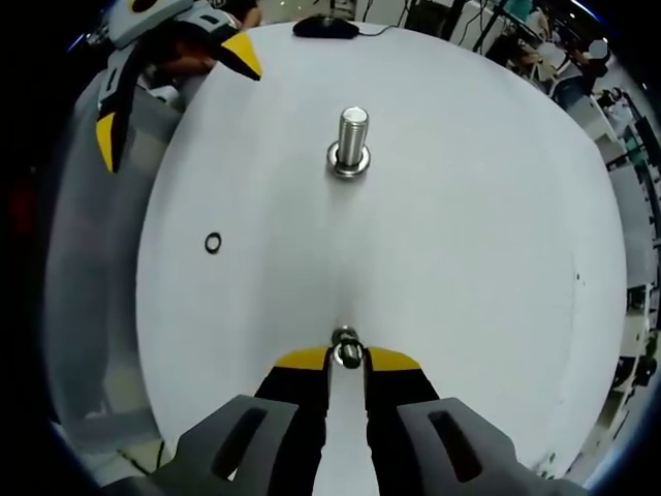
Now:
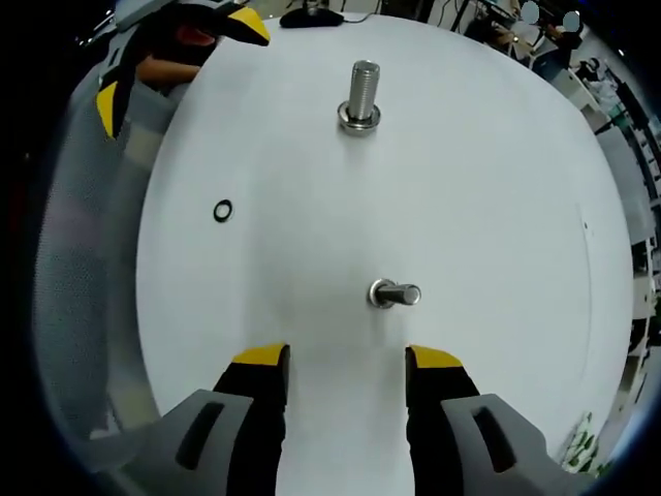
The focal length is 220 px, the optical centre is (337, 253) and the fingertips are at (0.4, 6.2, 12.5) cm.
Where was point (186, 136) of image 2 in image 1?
[186, 156]
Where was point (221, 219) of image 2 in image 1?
[211, 251]
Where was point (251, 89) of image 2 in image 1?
[250, 113]
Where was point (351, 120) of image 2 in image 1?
[340, 165]
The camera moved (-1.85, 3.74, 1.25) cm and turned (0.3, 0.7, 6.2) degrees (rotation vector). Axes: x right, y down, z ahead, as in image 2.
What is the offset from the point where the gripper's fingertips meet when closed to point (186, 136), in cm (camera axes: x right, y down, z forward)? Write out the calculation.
Match in image 1: (186, 156)
Lens distortion: too large to triangulate
Estimated depth: about 16.8 cm
Right of the camera: about -16.1 cm
Down from the camera: about -12.4 cm
Offset = (right, down, depth) - fingertips = (-16.1, -12.4, 16.8) - (0.4, 6.2, 12.5) = (-16.5, -18.6, 4.3) cm
If I closed now, would that point be between the fingertips? no
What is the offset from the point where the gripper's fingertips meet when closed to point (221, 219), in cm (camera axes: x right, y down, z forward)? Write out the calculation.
Match in image 1: (211, 251)
Lens distortion: too large to triangulate
Estimated depth: about 15.2 cm
Right of the camera: about -9.0 cm
Down from the camera: about -2.6 cm
Offset = (right, down, depth) - fingertips = (-9.0, -2.6, 15.2) - (0.4, 6.2, 12.5) = (-9.4, -8.8, 2.7) cm
If I closed now, would that point be between the fingertips? no
